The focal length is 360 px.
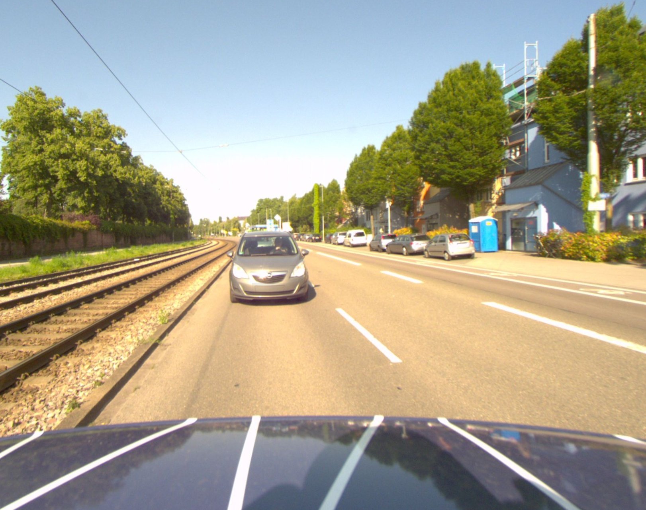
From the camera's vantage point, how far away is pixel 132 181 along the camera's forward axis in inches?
1732

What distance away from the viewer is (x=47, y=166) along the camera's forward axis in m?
29.3

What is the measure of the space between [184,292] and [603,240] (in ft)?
57.4

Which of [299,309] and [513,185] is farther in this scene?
[513,185]

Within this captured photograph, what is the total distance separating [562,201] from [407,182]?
16462 millimetres

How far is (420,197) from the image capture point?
141ft

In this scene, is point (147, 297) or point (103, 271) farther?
point (103, 271)

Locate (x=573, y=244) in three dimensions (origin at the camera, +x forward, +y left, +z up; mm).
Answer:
(18626, -10848, 530)

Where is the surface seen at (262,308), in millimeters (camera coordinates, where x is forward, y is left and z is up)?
(7880, 1392, -1172)

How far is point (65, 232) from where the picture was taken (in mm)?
24806

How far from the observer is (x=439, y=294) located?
31.6ft

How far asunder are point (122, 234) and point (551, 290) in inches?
1552

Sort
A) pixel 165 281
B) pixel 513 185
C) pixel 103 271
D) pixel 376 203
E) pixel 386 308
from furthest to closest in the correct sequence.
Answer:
pixel 376 203
pixel 513 185
pixel 103 271
pixel 165 281
pixel 386 308

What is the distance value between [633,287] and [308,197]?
68431 mm

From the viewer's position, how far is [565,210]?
22.7m

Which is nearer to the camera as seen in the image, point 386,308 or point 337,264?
point 386,308

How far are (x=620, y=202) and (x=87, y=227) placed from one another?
118 ft

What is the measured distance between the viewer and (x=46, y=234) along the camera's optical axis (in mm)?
22050

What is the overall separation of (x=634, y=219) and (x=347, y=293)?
18100mm

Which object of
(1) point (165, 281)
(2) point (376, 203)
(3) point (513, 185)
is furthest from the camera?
(2) point (376, 203)

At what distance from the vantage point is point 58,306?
8.02m

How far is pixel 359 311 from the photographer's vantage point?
25.3 ft

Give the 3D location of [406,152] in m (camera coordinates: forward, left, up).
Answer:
(37.42, -7.78, 10.19)
